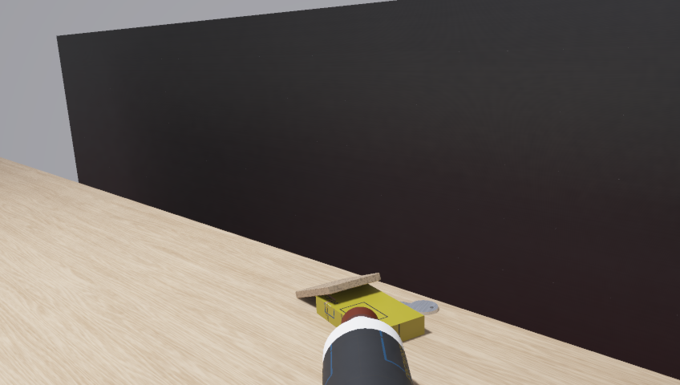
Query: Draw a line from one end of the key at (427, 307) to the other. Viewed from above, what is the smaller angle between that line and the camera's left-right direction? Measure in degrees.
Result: 8°.
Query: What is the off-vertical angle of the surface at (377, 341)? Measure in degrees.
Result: 74°.
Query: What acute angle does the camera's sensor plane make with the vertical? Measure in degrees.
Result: 14°.
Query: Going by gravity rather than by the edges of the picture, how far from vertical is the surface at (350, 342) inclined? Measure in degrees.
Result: 70°.
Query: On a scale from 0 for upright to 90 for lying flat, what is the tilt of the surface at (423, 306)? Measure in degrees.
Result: 90°.
